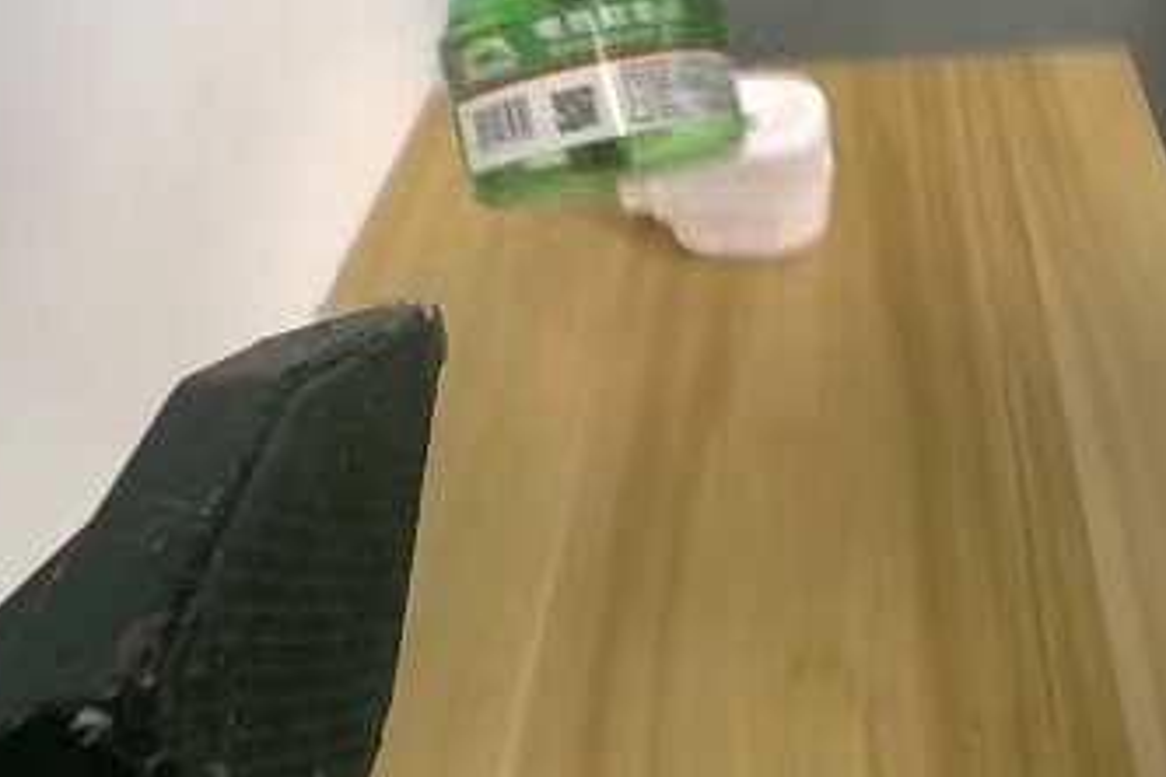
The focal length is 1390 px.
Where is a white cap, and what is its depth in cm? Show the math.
Location: (758, 204)
Edges: (683, 247), (826, 112)
Size in pixels = √((826 - 683)² + (247 - 112)²) = 197 px
True size ≈ 6.9 cm
Distance = focal length · true size / size in pixels = 1390 · 6.9 / 197 = 48.7 cm
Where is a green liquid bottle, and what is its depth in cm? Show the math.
Location: (586, 47)
Edges: (452, 98), (724, 30)
Size in pixels = √((724 - 452)² + (98 - 30)²) = 280 px
True size ≈ 4.0 cm
Distance = focal length · true size / size in pixels = 1390 · 4.0 / 280 = 19.9 cm
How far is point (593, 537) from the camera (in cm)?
37.8
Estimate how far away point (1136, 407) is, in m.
0.402
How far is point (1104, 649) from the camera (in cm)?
33.0
